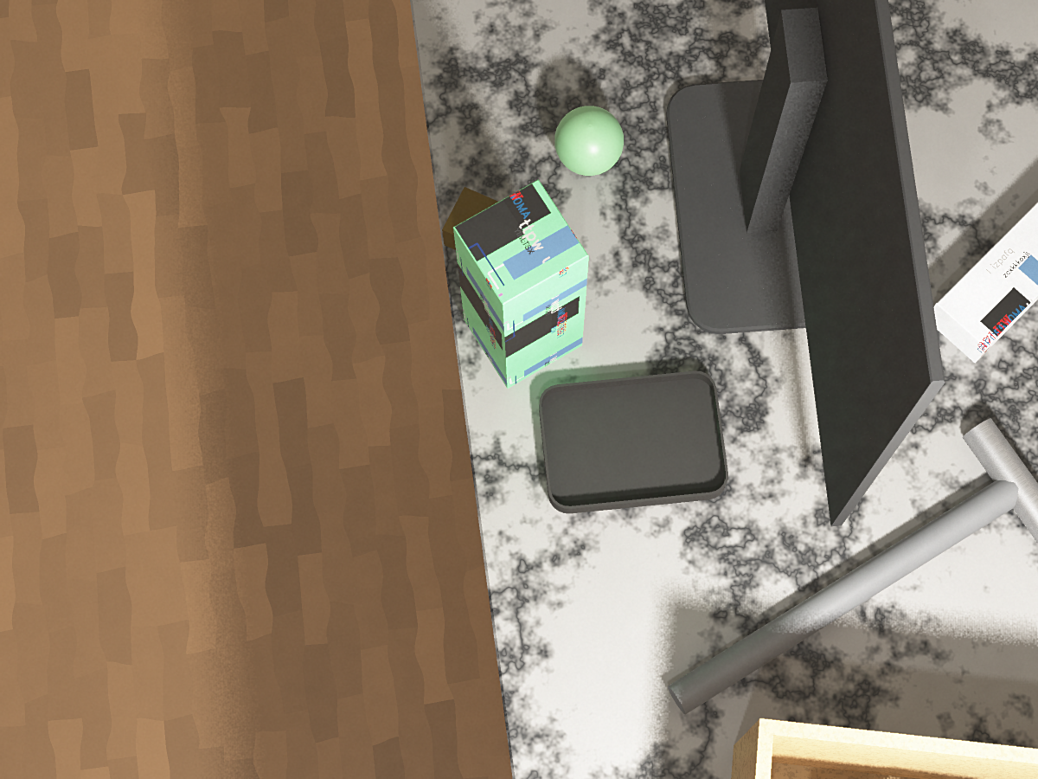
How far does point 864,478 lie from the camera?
120.8 cm

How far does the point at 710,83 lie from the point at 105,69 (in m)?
1.158

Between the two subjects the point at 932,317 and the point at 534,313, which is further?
the point at 534,313

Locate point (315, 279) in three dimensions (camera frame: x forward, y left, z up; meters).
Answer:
(2.334, 0.261, 0.142)

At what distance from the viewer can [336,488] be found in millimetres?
2253

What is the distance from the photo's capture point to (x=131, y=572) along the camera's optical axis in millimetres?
2225

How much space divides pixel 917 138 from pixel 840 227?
0.329 metres

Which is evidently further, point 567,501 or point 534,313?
point 567,501

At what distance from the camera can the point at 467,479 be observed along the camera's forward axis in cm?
225.5

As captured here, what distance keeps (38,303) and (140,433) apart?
0.733 ft

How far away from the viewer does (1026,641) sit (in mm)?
1395

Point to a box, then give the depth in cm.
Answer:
(522, 282), 127.2 cm

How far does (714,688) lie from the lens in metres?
1.365

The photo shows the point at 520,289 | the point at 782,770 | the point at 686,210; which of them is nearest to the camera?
the point at 520,289

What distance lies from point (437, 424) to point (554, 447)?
84.5 cm

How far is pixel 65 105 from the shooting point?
2.410 meters

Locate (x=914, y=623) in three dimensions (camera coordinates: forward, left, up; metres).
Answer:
(1.400, -0.305, -0.180)

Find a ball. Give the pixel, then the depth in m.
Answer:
[589,140], 1.463 m

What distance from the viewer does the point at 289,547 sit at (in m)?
2.232
